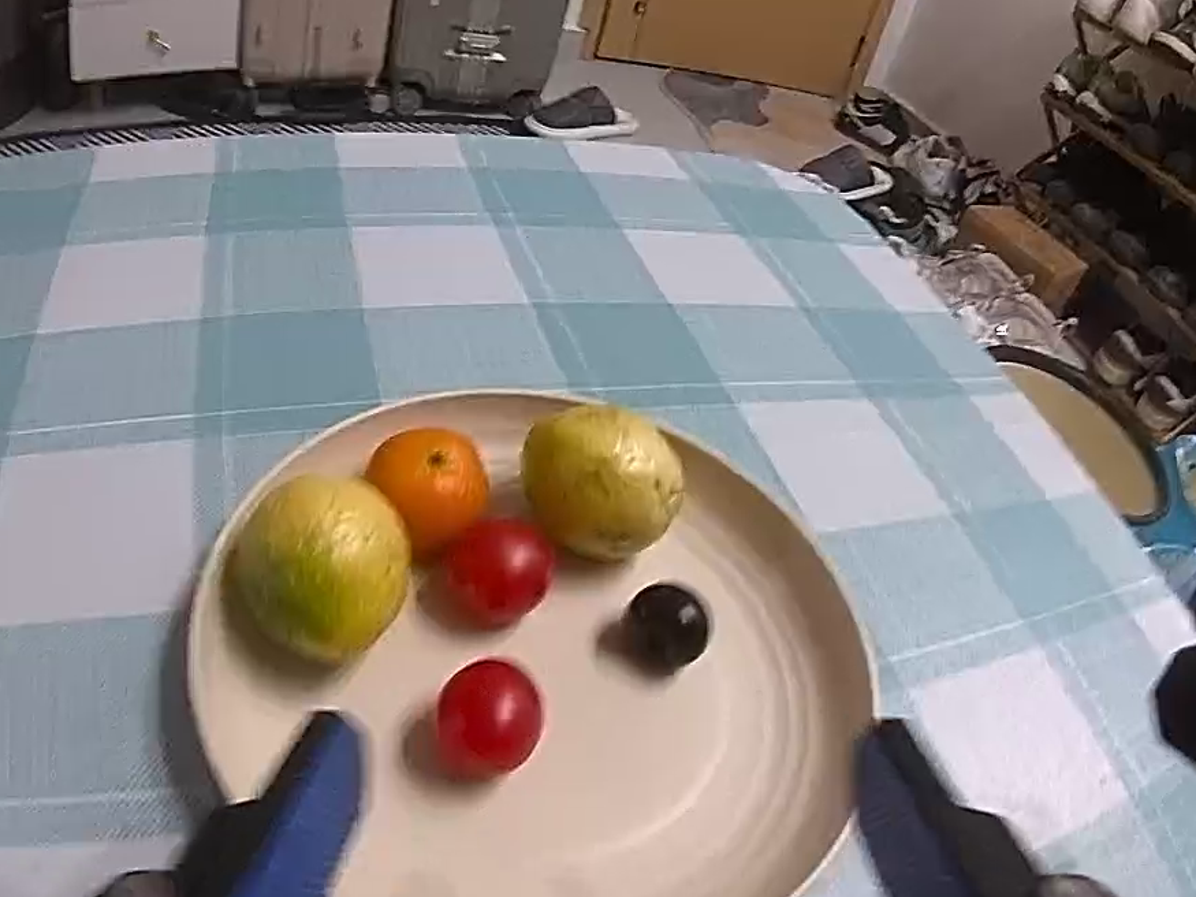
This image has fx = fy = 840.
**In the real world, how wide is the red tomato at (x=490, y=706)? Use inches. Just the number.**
1.1

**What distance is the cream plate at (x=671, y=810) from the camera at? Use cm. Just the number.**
22.6

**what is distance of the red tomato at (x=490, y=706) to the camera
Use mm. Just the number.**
208

